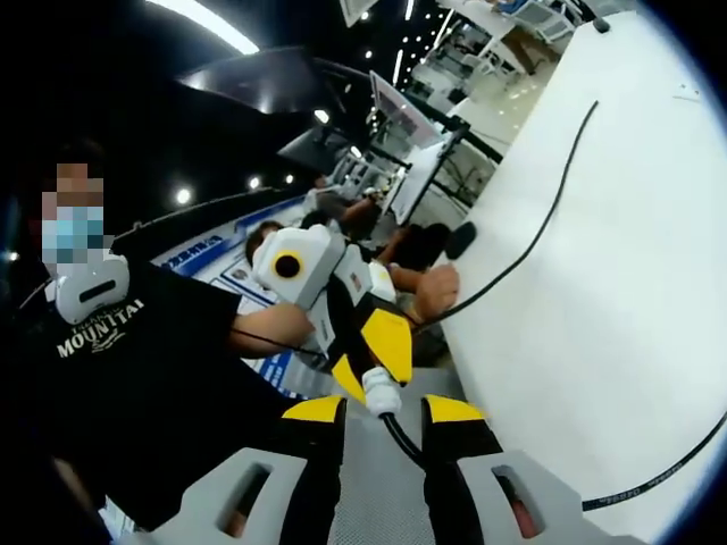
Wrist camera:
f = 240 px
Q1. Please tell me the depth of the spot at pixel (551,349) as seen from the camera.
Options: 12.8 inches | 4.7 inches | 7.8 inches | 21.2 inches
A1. 7.8 inches

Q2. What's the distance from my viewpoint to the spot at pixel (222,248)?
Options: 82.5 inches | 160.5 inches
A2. 82.5 inches

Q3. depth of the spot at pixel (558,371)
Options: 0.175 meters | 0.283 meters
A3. 0.175 meters

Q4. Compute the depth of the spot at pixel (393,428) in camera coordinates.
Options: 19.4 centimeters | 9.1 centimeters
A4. 9.1 centimeters

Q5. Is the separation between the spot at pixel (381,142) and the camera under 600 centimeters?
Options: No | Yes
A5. Yes

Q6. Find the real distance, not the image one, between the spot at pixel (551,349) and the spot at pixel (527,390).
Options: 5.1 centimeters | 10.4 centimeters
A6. 5.1 centimeters

